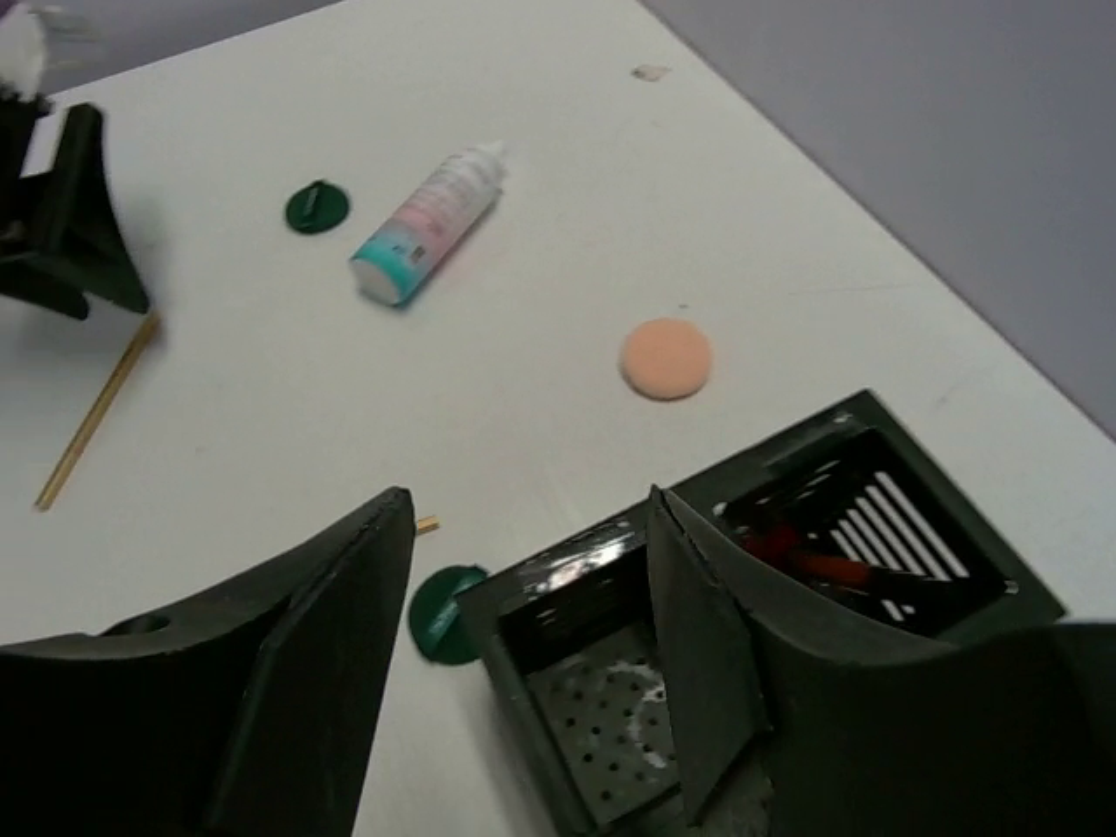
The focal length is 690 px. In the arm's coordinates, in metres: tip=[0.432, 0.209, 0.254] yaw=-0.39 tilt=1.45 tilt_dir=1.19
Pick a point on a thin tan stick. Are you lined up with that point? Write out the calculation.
Thin tan stick: pixel (149, 326)
Where the gripper would land, going straight down: (554, 699)
Offset right in the picture ≈ -0.293 m
Offset up in the picture ≈ 0.250 m
Picture right, in the arm's axes = (cos(yaw), sin(yaw)) = (cos(-0.39), sin(-0.39)) = (0.925, -0.380)
Picture up, in the arm's axes = (-sin(yaw), cos(yaw)) = (0.380, 0.925)
Move = offset right × picture right + offset up × picture up = -0.293 × (0.925, -0.380) + 0.250 × (0.380, 0.925) = (-0.176, 0.343) m
New position = tip + move = (0.432, 0.209) + (-0.176, 0.343) = (0.256, 0.552) m
Length of the move = √((-0.176)² + 0.343²) = 0.386 m
Lined up (within 0.02 m)? 0.386 ≥ 0.02, so no
